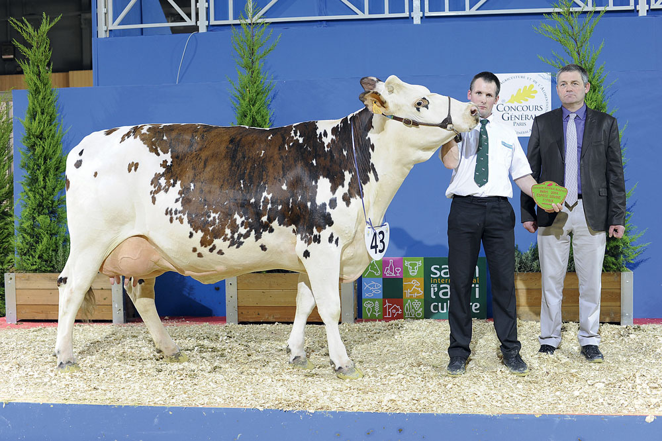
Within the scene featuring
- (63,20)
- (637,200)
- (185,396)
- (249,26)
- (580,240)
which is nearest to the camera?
(185,396)

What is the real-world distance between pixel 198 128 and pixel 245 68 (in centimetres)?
257

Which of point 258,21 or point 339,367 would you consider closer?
point 339,367

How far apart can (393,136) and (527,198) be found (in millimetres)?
1305

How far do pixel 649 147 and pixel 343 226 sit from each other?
159 inches

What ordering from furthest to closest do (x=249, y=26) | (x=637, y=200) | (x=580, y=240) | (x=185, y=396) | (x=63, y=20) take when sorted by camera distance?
(x=63, y=20), (x=249, y=26), (x=637, y=200), (x=580, y=240), (x=185, y=396)

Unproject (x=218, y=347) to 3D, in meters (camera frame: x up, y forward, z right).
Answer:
(-0.97, 4.79, -0.86)

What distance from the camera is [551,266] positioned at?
14.5ft

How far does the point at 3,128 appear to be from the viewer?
21.8ft

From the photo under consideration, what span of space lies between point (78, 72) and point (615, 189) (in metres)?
12.9

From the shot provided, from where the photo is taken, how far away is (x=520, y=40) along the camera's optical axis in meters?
6.86

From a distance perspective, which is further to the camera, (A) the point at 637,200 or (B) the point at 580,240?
(A) the point at 637,200

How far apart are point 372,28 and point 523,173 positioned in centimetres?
361

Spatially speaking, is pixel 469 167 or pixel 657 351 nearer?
pixel 469 167

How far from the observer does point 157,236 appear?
147 inches

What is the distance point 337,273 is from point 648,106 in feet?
13.9

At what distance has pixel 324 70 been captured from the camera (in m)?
7.20

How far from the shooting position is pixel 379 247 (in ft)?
12.1

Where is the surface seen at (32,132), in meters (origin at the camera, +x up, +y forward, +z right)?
(0.89, 6.35, -3.02)

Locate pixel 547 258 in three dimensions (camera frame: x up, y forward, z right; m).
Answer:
(-0.27, 4.44, 1.53)

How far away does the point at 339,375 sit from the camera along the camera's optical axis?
12.1 feet

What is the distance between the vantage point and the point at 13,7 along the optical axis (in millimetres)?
14453

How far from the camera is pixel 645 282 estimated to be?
20.5 ft
